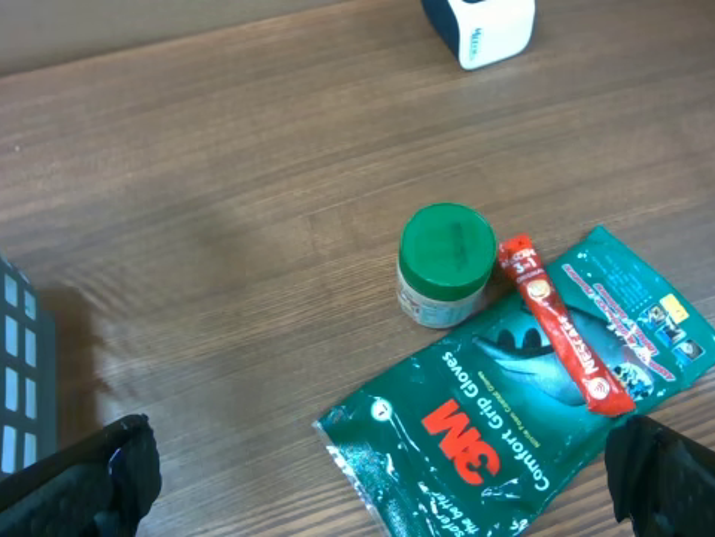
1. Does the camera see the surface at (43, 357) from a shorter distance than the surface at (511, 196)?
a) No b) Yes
b)
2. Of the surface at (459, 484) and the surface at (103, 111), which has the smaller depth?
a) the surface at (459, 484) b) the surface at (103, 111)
a)
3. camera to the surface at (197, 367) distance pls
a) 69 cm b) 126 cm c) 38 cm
c)
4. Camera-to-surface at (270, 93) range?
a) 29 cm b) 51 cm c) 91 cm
b)
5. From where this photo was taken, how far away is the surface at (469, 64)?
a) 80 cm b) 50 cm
b)
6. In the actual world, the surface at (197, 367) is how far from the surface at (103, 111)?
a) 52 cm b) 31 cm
b)
